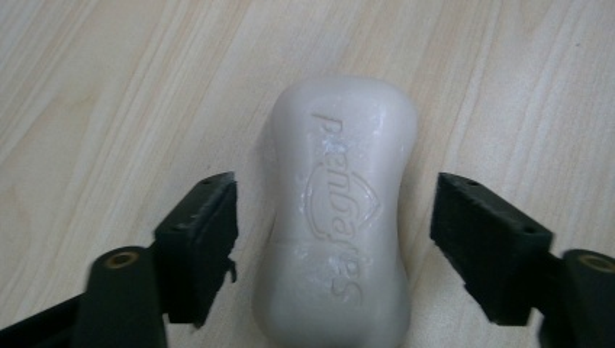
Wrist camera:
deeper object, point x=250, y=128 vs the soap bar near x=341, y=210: point x=250, y=128
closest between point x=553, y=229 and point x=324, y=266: point x=324, y=266
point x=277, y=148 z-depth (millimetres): 108
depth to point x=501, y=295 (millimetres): 69
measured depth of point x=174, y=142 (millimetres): 138
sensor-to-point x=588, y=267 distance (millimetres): 60
